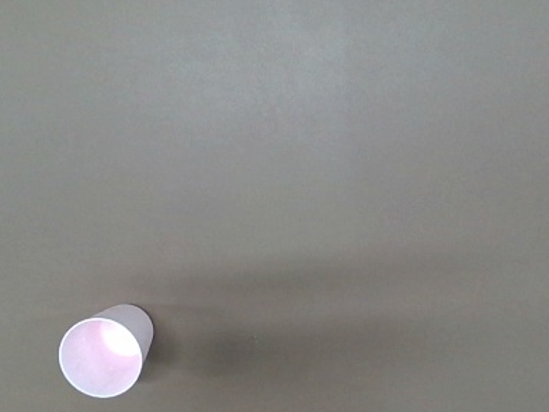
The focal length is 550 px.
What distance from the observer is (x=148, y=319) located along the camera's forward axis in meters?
0.560

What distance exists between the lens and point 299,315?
1.856 feet

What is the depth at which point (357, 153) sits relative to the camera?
0.546m

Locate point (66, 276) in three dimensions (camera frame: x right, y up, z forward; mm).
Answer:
(-217, -74, 569)

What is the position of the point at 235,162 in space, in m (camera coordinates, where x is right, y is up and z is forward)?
(-0.039, 0.043, 0.550)

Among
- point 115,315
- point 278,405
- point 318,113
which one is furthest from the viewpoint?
point 278,405

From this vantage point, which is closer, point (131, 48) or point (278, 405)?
point (131, 48)

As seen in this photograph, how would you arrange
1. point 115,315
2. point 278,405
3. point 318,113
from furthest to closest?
point 278,405
point 318,113
point 115,315

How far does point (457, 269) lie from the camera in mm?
556

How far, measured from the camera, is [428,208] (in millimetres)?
550

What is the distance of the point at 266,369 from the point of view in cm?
57.3

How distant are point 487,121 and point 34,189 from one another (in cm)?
46.3

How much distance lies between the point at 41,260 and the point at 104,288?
2.82 inches

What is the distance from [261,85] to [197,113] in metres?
0.070

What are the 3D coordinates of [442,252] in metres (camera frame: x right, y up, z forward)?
(0.173, -0.048, 0.554)

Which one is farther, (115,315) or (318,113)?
(318,113)

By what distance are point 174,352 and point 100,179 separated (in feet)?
0.644

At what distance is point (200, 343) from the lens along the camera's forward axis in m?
0.572

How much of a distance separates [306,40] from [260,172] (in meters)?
0.136

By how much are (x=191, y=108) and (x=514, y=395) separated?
0.452 meters

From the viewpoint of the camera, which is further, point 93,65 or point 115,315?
point 93,65

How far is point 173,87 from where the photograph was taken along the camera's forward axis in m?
0.544

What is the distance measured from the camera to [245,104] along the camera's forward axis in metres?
0.544
